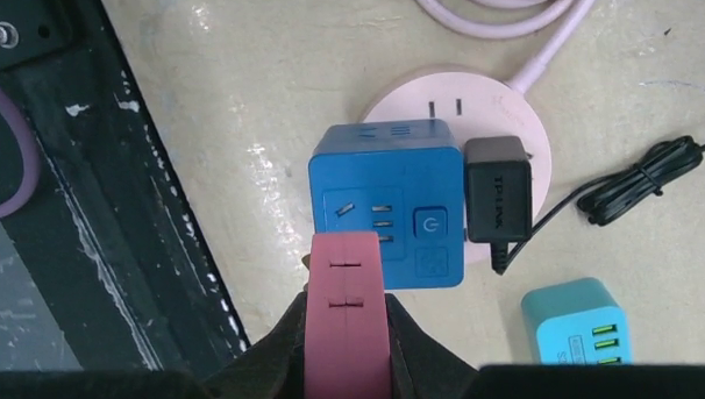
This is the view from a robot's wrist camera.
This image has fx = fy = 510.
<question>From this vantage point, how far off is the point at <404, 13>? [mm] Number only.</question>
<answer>255</answer>
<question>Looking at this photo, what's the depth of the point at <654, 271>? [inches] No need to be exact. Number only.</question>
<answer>12</answer>
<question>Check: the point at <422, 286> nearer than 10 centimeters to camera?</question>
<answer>No.</answer>
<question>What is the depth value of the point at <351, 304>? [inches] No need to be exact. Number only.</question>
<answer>4</answer>
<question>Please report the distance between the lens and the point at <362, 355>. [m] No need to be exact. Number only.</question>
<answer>0.10</answer>
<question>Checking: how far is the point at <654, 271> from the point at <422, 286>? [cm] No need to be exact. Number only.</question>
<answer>17</answer>
